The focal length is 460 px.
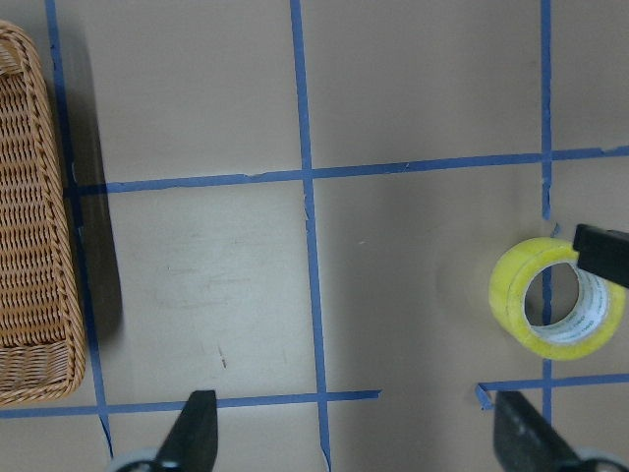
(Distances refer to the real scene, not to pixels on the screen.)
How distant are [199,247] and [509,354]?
1.140 feet

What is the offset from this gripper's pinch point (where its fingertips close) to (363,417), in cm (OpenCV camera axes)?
(3.8, 13.7, 33.4)

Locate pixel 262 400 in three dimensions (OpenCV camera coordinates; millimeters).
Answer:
(-59, 176, 494)

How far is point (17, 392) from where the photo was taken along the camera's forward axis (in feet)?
1.399

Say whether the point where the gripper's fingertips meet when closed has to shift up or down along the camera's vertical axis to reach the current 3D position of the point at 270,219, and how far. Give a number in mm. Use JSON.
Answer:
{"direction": "up", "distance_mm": 76}

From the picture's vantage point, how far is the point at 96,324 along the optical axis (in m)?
0.485

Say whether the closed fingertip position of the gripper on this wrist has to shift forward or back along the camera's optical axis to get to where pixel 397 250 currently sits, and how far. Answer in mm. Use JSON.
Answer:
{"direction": "forward", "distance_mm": 311}

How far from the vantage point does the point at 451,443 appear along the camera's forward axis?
0.497 m

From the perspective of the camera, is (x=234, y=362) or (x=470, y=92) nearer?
(x=470, y=92)

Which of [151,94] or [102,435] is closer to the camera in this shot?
[151,94]

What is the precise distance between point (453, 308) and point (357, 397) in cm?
14.1

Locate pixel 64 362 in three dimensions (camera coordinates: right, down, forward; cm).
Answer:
(-25.3, 12.5, 45.6)

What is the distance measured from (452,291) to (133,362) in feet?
1.144

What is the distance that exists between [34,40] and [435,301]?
19.01 inches

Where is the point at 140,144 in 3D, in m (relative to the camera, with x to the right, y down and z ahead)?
(-0.179, -0.095, 0.461)

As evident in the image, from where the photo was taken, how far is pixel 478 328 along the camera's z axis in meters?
0.482

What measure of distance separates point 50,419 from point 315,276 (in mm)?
334

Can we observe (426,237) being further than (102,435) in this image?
No

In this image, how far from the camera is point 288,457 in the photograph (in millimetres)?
502

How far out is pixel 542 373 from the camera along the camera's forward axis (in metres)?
0.488

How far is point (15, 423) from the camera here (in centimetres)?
50.1

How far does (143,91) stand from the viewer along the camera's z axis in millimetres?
454

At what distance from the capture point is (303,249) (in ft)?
1.549

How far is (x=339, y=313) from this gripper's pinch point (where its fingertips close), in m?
0.321

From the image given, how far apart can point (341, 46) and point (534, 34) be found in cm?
18.7
